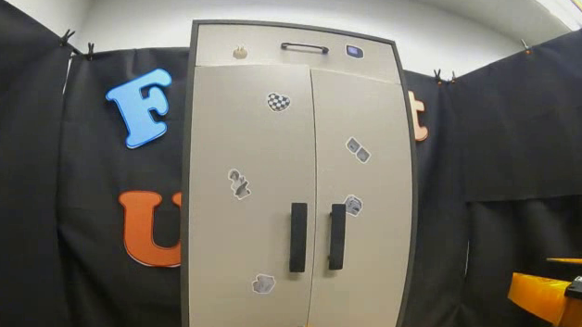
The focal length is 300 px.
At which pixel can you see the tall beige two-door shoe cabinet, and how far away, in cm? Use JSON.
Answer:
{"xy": [297, 207], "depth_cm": 50.7}

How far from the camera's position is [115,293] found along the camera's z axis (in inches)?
32.69

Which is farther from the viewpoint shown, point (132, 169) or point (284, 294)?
point (132, 169)

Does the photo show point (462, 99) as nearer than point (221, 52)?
No

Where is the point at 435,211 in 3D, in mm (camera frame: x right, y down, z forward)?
(626, 205, 1150)

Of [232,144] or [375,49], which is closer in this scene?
[232,144]

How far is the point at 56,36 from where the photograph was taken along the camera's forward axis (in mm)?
789

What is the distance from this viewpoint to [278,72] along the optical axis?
1.811 feet

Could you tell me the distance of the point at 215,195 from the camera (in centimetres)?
49.7

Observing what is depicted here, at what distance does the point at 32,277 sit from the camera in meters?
0.620

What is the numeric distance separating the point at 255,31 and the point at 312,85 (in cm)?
24.0

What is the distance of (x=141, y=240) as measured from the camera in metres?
0.903

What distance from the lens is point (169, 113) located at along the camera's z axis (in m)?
1.046

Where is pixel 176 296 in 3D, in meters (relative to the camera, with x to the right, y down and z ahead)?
(-0.400, 0.544, 0.904)

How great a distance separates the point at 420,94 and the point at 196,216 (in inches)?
48.07

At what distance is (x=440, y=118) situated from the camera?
1.286 metres

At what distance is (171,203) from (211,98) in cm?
59.5

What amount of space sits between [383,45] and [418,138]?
2.088 ft
